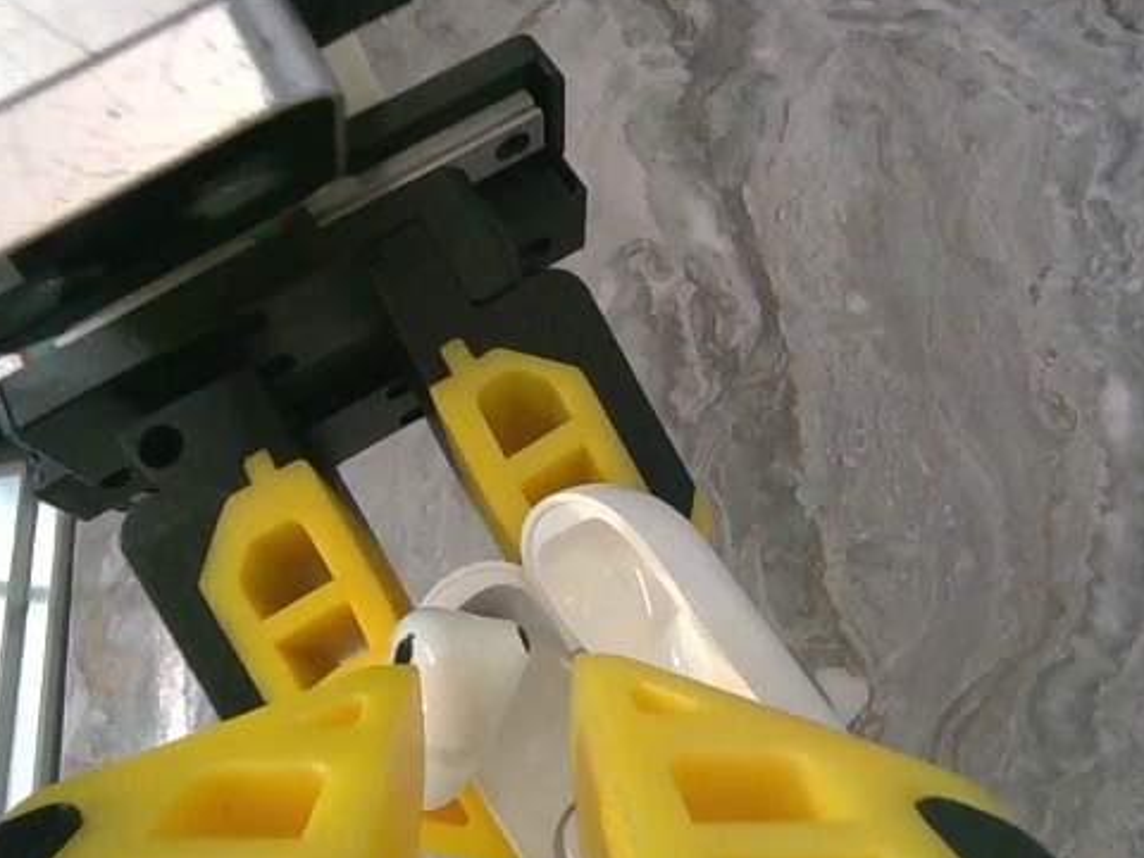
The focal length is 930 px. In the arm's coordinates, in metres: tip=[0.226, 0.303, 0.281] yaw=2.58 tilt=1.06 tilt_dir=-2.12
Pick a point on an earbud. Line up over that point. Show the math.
Earbud: at (470, 656)
Going straight down, the gripper lands at: (502, 738)
Gap right in the picture ≈ -0.004 m
Gap up in the picture ≈ 0.008 m
Picture right, in the arm's axes = (cos(yaw), sin(yaw)) = (cos(2.58), sin(2.58)) = (-0.846, 0.533)
Picture up, in the arm's axes = (-sin(yaw), cos(yaw)) = (-0.533, -0.846)
Move = gap right × picture right + gap up × picture up = -0.004 × (-0.846, 0.533) + 0.008 × (-0.533, -0.846) = (-0.001, -0.009) m
Target = tip + move = (0.226, 0.303) + (-0.001, -0.009) = (0.225, 0.294) m
Length of the move = √((-0.001)² + (-0.009)²) = 0.009 m
Lined up before moving (within 0.02 m)? 0.009 < 0.02, so yes
